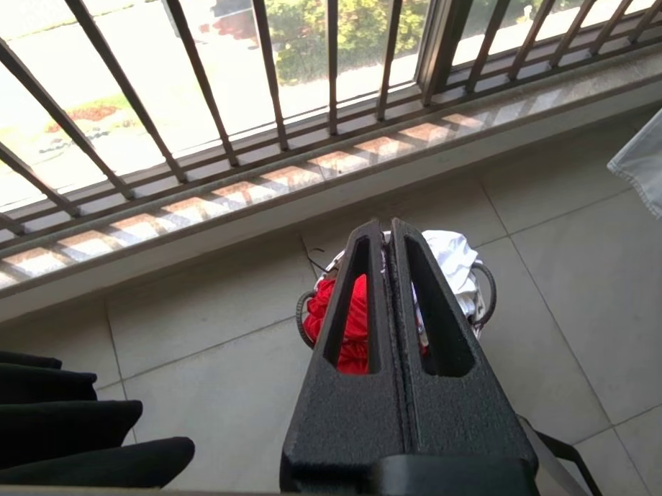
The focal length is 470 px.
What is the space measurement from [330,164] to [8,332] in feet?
3.60

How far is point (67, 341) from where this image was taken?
1420 mm

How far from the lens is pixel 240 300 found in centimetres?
146.4

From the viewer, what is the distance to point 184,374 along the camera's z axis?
1394mm

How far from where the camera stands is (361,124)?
1338 millimetres

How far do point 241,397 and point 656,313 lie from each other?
1.29 m

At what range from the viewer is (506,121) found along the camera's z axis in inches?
55.18

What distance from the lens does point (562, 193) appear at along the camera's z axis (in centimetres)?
153.6

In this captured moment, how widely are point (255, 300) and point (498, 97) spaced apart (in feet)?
3.23

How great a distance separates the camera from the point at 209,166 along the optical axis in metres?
1.28

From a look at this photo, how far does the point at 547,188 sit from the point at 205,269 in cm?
115.9

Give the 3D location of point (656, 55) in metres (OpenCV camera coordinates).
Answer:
(1.026, -0.607, 1.435)

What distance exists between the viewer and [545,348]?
1.36 meters

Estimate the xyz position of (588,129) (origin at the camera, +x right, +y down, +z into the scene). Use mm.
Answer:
(905, -419, 1611)

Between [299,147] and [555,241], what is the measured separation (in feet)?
2.84

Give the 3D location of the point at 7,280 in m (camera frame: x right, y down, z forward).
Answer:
(-0.809, 0.083, 1.179)

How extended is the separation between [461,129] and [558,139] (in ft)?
1.46

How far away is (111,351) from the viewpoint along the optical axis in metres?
1.41
